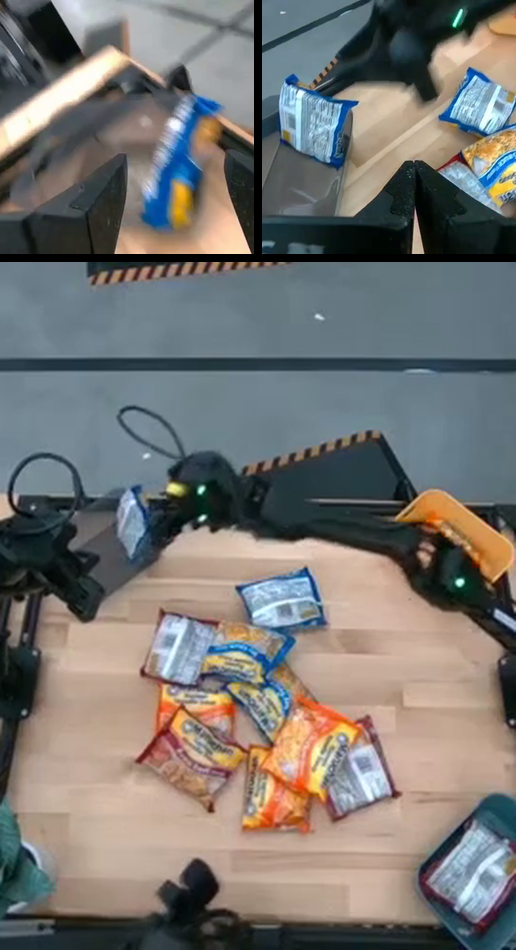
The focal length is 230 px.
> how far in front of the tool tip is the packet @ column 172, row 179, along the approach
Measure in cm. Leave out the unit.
5
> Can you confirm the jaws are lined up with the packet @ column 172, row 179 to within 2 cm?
no
